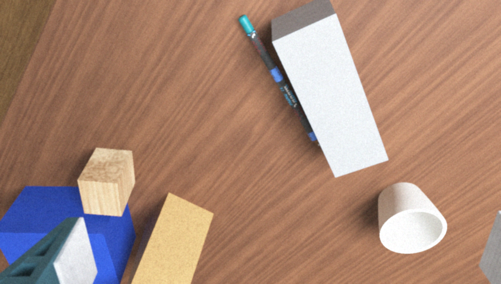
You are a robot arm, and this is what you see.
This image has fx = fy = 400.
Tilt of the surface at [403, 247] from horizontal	83°
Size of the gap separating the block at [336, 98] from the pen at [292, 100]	4 millimeters
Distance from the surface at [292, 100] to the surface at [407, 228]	181 millimeters
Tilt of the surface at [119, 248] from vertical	0°
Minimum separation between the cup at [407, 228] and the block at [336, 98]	61 millimeters
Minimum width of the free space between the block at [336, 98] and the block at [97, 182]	168 millimeters
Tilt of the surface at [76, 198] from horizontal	90°
